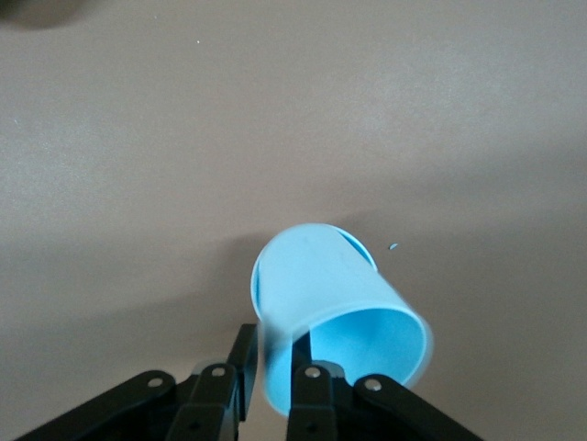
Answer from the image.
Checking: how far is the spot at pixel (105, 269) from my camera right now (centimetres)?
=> That's 27.8 cm.
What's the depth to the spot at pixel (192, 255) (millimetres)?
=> It's roughly 285 mm from the lens.
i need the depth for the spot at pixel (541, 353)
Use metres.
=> The spot at pixel (541, 353) sits about 0.337 m away.
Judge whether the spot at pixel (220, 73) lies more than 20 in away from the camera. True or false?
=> false
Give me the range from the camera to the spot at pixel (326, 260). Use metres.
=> It's about 0.206 m away.
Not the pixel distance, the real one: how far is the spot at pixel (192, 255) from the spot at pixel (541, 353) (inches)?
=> ~13.3 in
